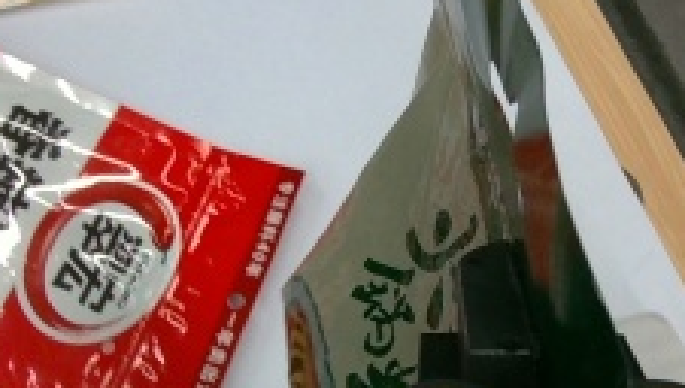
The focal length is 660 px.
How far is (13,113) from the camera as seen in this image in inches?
13.44

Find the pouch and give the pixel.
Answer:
[416, 325]

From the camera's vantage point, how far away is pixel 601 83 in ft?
1.667

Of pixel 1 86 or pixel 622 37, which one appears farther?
pixel 622 37

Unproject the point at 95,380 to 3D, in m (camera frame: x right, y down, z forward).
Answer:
(-0.108, 0.084, 0.309)

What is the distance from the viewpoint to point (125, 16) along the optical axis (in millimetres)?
391

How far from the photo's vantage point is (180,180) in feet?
1.178

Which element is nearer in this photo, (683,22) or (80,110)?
(80,110)

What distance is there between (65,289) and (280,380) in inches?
4.22

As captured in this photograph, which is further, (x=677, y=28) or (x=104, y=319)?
(x=677, y=28)

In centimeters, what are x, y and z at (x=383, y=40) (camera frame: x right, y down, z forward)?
(2.8, -9.8, 43.6)

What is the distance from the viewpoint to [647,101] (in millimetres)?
516

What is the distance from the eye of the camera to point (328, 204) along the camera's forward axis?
379 mm

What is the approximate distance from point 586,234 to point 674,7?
4.392 ft

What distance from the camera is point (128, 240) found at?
34.0cm

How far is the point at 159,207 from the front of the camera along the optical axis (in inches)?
13.78

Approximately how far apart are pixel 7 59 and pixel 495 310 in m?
0.336

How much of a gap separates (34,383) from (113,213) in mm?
85
